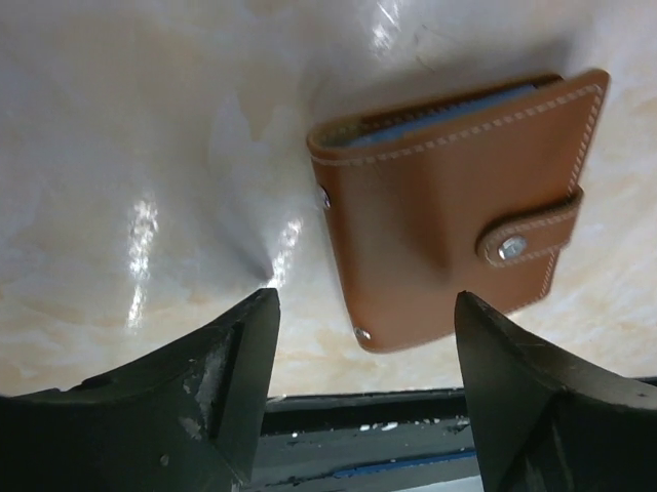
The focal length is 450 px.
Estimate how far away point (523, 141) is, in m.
0.12
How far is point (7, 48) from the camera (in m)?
0.08
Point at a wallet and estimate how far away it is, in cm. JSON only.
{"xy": [448, 171], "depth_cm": 11.6}
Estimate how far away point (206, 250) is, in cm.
13.4
